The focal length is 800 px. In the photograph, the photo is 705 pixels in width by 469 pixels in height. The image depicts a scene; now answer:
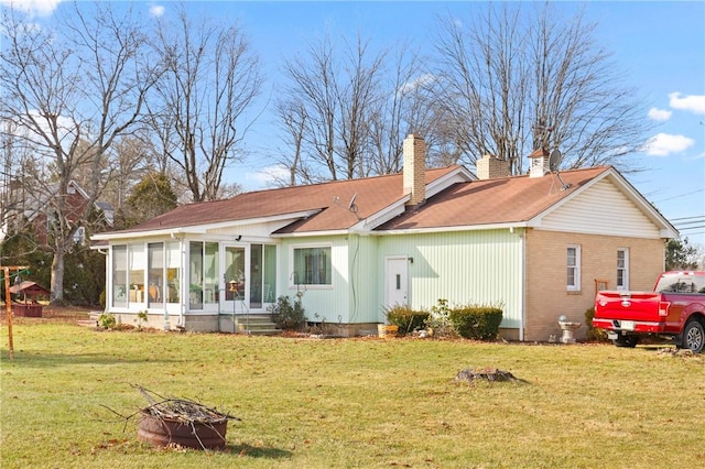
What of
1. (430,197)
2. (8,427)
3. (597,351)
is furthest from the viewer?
(430,197)

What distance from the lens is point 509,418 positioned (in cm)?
1041

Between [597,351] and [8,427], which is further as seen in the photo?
[597,351]

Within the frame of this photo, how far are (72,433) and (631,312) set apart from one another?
42.5ft

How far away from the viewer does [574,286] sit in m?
22.2

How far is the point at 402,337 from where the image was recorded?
21344 millimetres

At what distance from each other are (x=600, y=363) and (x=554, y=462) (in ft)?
25.9

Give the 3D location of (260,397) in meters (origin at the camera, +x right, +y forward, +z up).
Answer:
(-1.33, 11.59, -2.37)

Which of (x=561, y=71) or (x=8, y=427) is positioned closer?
(x=8, y=427)

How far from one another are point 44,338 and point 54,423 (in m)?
12.4

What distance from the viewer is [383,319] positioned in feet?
77.8

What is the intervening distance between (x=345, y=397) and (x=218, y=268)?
41.1ft

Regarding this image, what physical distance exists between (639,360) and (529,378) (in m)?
3.64

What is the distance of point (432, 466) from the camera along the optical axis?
7.97 meters

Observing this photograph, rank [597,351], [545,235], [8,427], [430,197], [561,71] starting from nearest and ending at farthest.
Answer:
1. [8,427]
2. [597,351]
3. [545,235]
4. [430,197]
5. [561,71]

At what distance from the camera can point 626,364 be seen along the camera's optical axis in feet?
50.5

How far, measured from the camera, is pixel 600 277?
75.0 ft

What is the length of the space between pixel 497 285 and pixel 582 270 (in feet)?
9.21

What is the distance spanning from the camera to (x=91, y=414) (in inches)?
389

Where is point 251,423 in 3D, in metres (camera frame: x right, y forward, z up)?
(-1.23, 9.73, -2.30)

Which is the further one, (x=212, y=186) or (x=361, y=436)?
(x=212, y=186)

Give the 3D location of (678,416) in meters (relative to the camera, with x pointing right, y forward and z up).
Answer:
(4.37, 10.72, -2.44)

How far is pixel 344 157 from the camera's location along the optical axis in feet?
154
